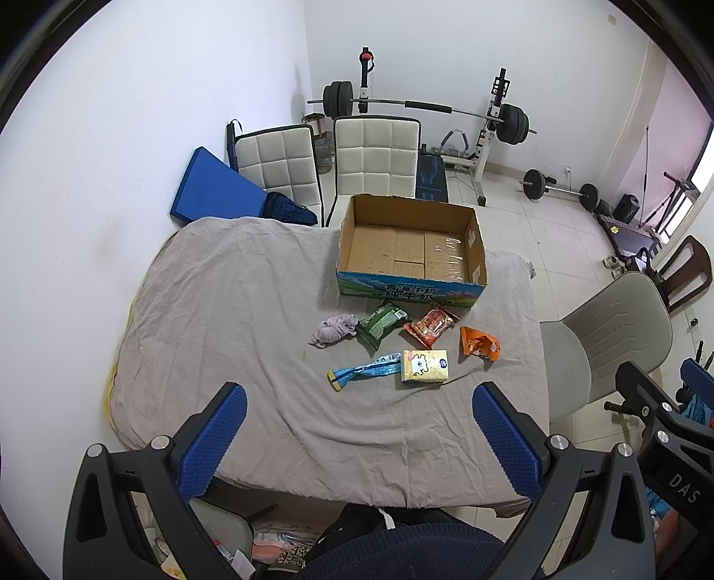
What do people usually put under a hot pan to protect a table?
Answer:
A trivet or heatproof mat
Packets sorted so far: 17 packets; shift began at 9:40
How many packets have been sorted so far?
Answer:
17 packets have been sorted so far.
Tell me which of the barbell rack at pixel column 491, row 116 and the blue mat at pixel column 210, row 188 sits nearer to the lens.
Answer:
blue mat
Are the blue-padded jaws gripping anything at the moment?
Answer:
No, nothing
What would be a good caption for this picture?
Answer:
A few small packets and an open cardboard box sit on a cloth-covered table in a room with gym equipment.
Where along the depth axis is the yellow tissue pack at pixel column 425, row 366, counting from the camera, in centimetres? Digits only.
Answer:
53.7
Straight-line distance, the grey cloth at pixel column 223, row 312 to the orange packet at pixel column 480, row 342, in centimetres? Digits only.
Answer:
63.3
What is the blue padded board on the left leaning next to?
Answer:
A white-cushioned chair
